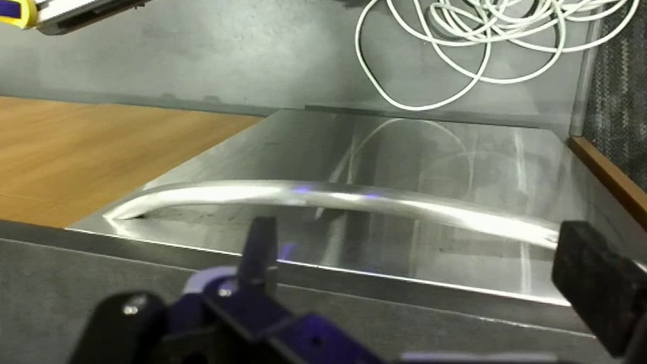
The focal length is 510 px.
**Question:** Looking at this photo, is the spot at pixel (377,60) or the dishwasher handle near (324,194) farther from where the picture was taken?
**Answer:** The spot at pixel (377,60).

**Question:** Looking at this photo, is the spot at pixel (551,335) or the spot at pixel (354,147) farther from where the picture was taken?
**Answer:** The spot at pixel (354,147).

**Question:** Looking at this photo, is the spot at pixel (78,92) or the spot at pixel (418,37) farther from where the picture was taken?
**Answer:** The spot at pixel (78,92).

